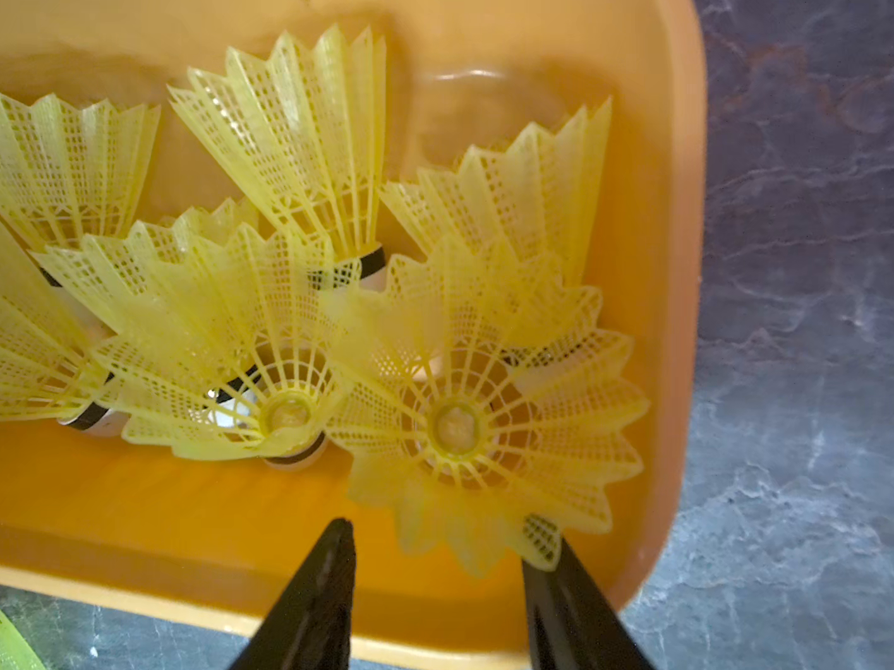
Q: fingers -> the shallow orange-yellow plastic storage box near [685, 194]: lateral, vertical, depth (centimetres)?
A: Right by 4.6 cm / up by 6.9 cm / forward by 1.8 cm.
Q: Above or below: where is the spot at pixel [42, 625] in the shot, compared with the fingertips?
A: Below.
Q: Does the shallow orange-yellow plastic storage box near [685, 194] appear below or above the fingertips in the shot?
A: Above.
